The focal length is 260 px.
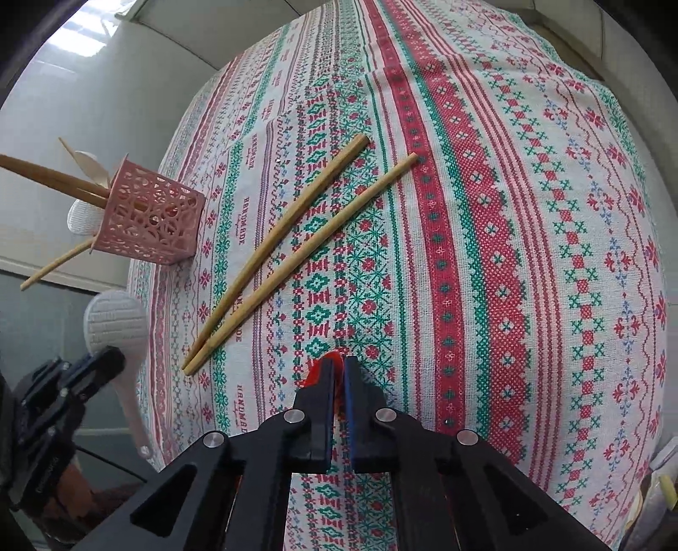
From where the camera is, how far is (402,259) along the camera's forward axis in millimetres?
123

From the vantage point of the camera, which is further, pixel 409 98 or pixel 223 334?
pixel 223 334

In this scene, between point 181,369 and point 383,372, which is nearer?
point 383,372

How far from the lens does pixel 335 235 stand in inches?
5.73

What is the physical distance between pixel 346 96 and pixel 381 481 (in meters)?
0.25

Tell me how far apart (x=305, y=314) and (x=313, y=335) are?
0.01 meters

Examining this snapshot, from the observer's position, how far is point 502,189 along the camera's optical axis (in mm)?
101

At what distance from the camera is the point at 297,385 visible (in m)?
0.14

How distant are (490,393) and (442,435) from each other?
4.1 cm

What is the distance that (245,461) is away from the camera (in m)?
0.06

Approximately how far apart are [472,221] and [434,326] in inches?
2.10

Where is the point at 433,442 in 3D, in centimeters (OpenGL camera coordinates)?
(2.9, -4.5, -6.8)

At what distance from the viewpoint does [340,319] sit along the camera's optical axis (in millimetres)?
136

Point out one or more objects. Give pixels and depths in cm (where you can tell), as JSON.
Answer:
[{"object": "pink holder", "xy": [148, 218], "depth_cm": 17.5}, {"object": "red spoon", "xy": [334, 360]}]

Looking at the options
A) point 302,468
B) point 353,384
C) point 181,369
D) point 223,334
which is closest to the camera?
point 302,468

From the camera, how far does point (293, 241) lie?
6.31 inches

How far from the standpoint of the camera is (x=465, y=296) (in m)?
0.11

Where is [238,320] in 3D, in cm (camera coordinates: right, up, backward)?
(-7.0, -1.5, -17.0)
